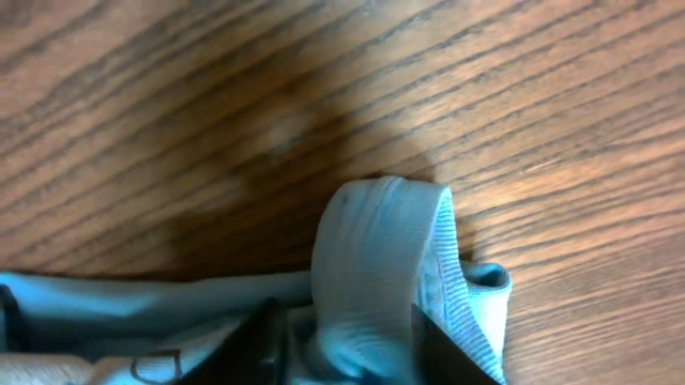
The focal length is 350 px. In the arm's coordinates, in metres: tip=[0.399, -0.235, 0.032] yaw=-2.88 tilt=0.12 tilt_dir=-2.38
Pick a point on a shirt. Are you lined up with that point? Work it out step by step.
Shirt: at (375, 246)
Going straight down, the gripper lands at: (340, 316)
Gap right in the image ~ 0.010 m
Gap up in the image ~ 0.019 m
Image right, in the arm's axes = (cos(yaw), sin(yaw)) = (cos(-2.88), sin(-2.88)) = (-0.966, -0.259)
Image up, in the arm's axes = (-sin(yaw), cos(yaw)) = (0.259, -0.966)
Move = gap right * image right + gap up * image up = 0.010 * (-0.966, -0.259) + 0.019 * (0.259, -0.966) = (-0.005, -0.021) m
Target = tip + move = (0.399, -0.235) + (-0.005, -0.021) = (0.394, -0.256) m
Distance to move = sqrt((-0.005)**2 + (-0.021)**2) = 0.022 m
Lined up (within 0.02 m)? 0.022 >= 0.02, so no
